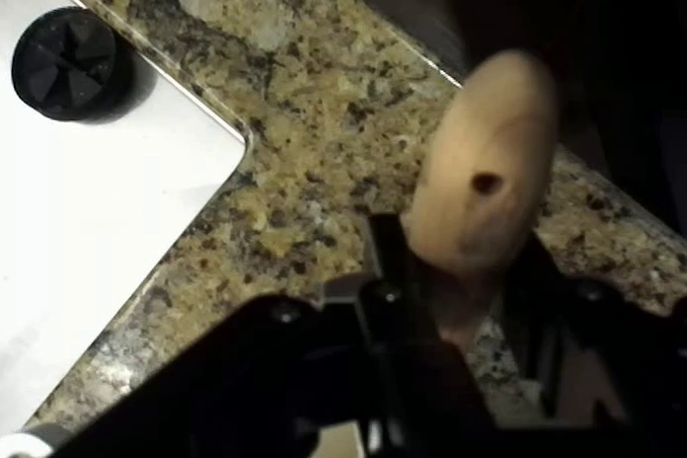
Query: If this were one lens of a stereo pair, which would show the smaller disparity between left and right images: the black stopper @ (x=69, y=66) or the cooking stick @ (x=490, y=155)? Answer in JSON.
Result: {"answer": "the black stopper"}
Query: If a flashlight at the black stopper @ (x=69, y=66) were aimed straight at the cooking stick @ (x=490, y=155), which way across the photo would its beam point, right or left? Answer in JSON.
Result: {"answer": "right"}
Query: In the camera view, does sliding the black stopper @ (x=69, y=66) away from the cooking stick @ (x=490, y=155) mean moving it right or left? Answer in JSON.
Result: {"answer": "left"}
